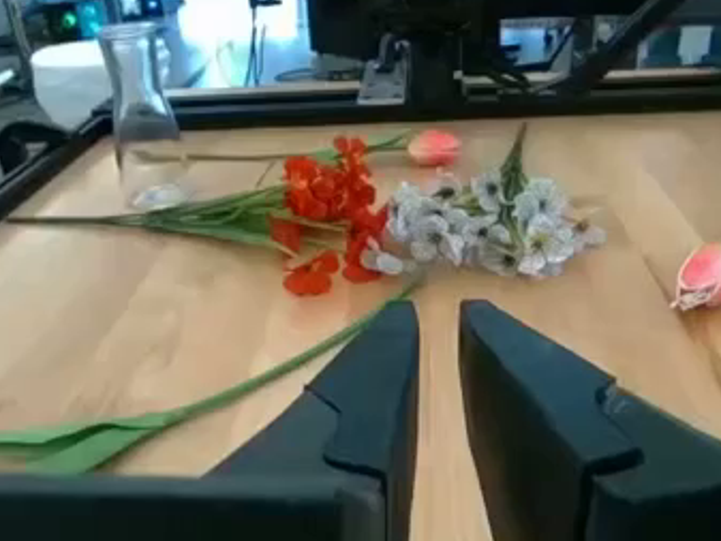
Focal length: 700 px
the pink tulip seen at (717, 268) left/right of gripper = right
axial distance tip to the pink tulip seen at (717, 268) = 0.26 meters
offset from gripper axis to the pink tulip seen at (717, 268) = right 0.18 meters, then down 0.10 meters
